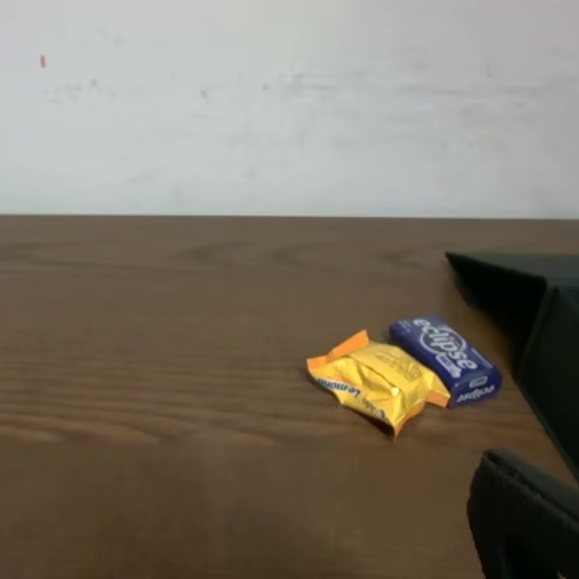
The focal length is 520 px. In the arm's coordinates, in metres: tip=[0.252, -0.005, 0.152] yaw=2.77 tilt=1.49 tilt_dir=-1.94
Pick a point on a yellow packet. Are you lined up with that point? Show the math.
Yellow packet: pixel (373, 377)
Where the gripper would land, going straight down: below the picture
Error right in the picture ≈ 0.096 m
Error up in the picture ≈ 0.192 m
Picture right, in the arm's axes = (cos(yaw), sin(yaw)) = (cos(2.77), sin(2.77)) = (-0.932, 0.363)
Picture up, in the arm's axes = (-sin(yaw), cos(yaw)) = (-0.363, -0.932)
Move = error right × picture right + error up × picture up = 0.096 × (-0.932, 0.363) + 0.192 × (-0.363, -0.932) = (-0.159, -0.144) m
Goal = tip + move = (0.252, -0.005) + (-0.159, -0.144) = (0.093, -0.149) m
Length of the move = √((-0.159)² + (-0.144)²) = 0.215 m
Lined up (within 0.02 m)? 0.215 ≥ 0.02, so no
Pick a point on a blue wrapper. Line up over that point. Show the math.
Blue wrapper: pixel (427, 338)
Where the gripper would land, going straight down: below the picture
Error right in the picture ≈ 0.143 m
Error up in the picture ≈ 0.233 m
Picture right, in the arm's axes = (cos(yaw), sin(yaw)) = (cos(2.77), sin(2.77)) = (-0.932, 0.363)
Picture up, in the arm's axes = (-sin(yaw), cos(yaw)) = (-0.363, -0.932)
Move = error right × picture right + error up × picture up = 0.143 × (-0.932, 0.363) + 0.233 × (-0.363, -0.932) = (-0.218, -0.165) m
Goal = tip + move = (0.252, -0.005) + (-0.218, -0.165) = (0.034, -0.170) m
Length of the move = √((-0.218)² + (-0.165)²) = 0.273 m
Lined up before moving (within 0.02 m)? 0.273 ≥ 0.02, so no
